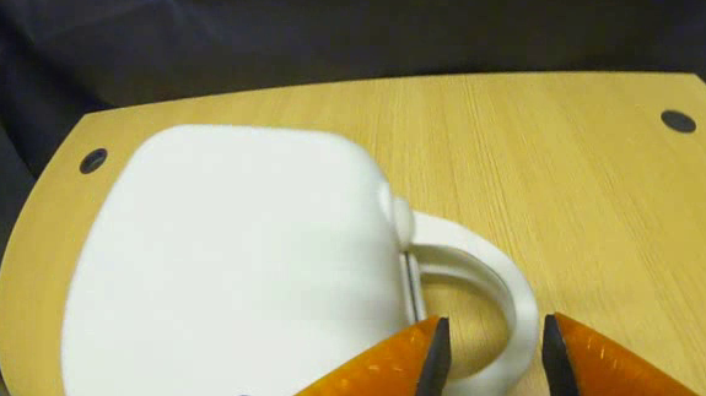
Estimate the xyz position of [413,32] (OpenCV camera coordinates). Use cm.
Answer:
(6.2, -23.2, 44.1)

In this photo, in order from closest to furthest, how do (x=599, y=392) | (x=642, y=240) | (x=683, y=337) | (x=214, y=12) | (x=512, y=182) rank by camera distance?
(x=599, y=392), (x=683, y=337), (x=642, y=240), (x=512, y=182), (x=214, y=12)

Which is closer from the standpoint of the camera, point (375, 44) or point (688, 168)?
point (688, 168)

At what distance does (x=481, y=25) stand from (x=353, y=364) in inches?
17.88

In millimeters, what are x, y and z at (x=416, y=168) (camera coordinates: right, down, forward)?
(65, -34, 392)

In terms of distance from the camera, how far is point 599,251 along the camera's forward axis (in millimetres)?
280

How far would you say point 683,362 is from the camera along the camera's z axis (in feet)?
0.640

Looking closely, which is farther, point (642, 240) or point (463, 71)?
point (463, 71)

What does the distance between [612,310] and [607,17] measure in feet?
1.369

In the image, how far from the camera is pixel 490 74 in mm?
473

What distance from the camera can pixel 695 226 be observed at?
262mm

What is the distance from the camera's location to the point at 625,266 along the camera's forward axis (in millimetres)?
263

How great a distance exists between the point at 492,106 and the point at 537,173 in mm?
129

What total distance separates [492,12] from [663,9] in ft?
0.810

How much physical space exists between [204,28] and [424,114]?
1.095 feet

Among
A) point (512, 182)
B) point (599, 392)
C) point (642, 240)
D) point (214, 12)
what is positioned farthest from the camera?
point (214, 12)

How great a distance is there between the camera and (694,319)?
0.212 m

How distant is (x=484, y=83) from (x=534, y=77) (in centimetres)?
7.4

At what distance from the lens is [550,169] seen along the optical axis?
1.158 feet

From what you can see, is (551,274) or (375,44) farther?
(375,44)

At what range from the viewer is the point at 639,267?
0.258 metres

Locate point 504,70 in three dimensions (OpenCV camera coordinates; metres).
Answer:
(0.194, -0.195, 0.466)

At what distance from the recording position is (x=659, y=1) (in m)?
0.328
